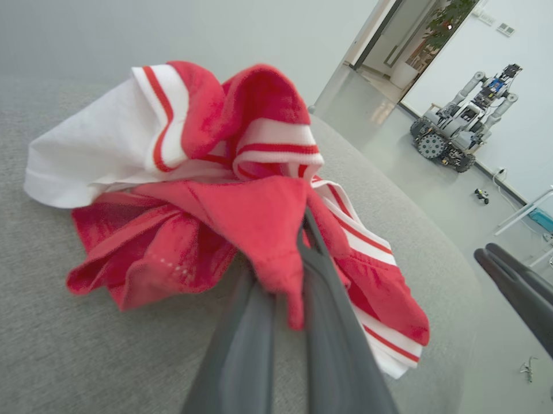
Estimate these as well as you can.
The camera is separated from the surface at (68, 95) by 10.4 inches.
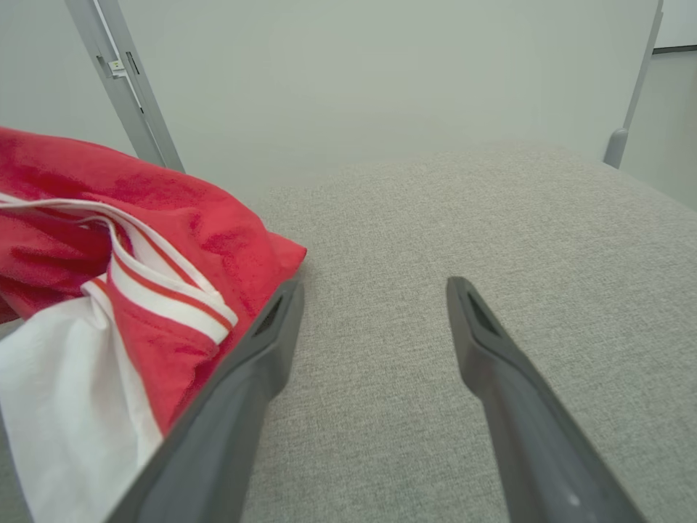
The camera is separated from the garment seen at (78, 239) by 7.2 inches.
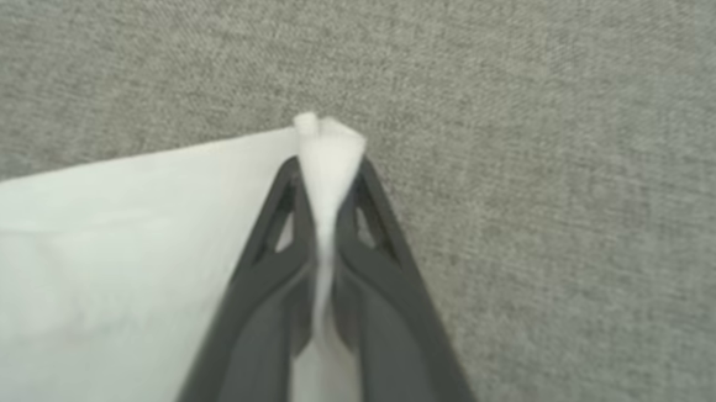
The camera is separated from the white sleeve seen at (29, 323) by 4.2 inches.
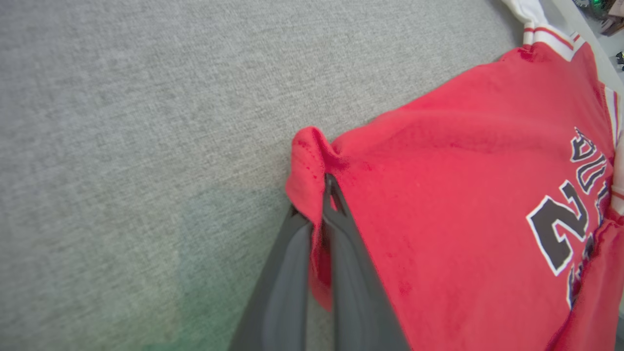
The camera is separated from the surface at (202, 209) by 3.4 inches.
